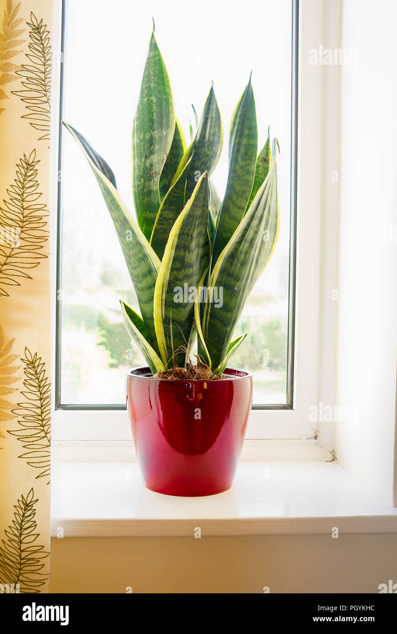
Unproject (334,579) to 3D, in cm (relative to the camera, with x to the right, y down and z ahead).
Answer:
(20, 39, 67)

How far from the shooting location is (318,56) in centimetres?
89

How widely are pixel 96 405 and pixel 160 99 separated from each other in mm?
569

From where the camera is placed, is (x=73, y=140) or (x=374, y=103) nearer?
(x=374, y=103)

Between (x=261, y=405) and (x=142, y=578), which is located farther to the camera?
(x=261, y=405)

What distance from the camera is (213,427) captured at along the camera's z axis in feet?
2.11

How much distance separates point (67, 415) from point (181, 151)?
533mm

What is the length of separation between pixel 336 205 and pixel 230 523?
61cm

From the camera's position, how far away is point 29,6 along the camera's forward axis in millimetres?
591

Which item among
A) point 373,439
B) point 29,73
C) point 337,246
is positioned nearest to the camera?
point 29,73

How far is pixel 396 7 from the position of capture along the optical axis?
2.21ft

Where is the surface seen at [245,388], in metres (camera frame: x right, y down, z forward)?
(0.07, 0.11, 0.68)

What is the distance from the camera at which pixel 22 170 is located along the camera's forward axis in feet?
1.92

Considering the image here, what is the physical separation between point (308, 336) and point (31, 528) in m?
0.59

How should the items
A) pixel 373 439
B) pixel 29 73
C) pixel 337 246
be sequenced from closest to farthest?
1. pixel 29 73
2. pixel 373 439
3. pixel 337 246

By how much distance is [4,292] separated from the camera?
0.59m

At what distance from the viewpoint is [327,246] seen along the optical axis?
35.2 inches

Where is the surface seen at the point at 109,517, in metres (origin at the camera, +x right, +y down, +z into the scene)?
(-0.12, 0.28, 0.63)

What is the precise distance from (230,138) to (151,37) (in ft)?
0.63

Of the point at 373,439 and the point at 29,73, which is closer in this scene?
the point at 29,73

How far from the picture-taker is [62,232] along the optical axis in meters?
0.90

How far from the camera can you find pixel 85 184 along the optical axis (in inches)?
35.3

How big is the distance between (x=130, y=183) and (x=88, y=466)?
53 centimetres
